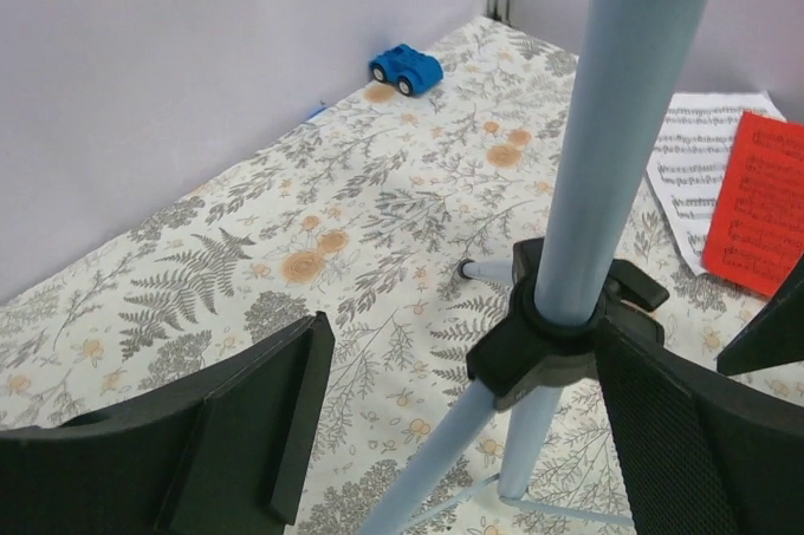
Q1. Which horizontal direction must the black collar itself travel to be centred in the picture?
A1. Left

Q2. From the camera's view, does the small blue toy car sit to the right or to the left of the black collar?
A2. Left

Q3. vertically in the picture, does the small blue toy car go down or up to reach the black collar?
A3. Down

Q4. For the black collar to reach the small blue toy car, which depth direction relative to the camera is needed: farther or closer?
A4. Farther

